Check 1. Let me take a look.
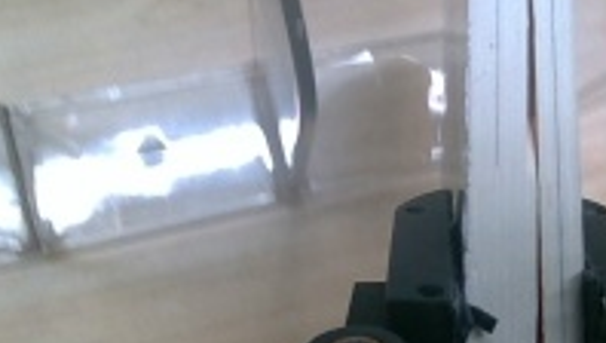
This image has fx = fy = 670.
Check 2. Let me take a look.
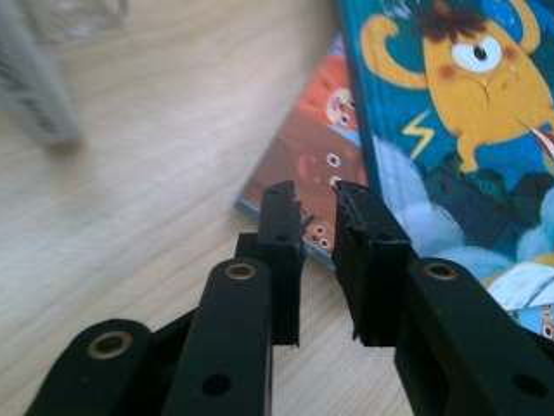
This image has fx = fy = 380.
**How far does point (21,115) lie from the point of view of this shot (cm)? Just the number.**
11.3

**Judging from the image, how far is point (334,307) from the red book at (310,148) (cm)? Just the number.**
6.9

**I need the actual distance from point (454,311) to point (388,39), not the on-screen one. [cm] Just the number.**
14.5

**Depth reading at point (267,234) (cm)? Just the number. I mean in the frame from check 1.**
22.7

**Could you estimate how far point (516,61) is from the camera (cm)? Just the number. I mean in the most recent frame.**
19.5

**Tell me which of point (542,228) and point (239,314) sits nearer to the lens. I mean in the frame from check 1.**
point (542,228)

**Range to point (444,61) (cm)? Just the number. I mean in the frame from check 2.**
17.8

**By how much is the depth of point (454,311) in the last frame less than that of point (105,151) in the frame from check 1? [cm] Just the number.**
16.9

